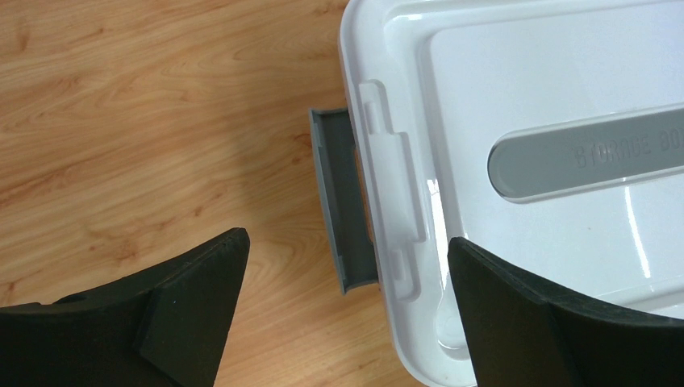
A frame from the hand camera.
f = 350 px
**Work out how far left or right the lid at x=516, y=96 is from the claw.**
right by 0.085 m

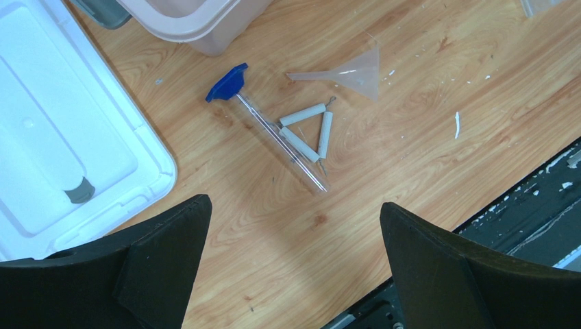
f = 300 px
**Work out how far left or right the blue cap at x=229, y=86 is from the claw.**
left by 0.070 m

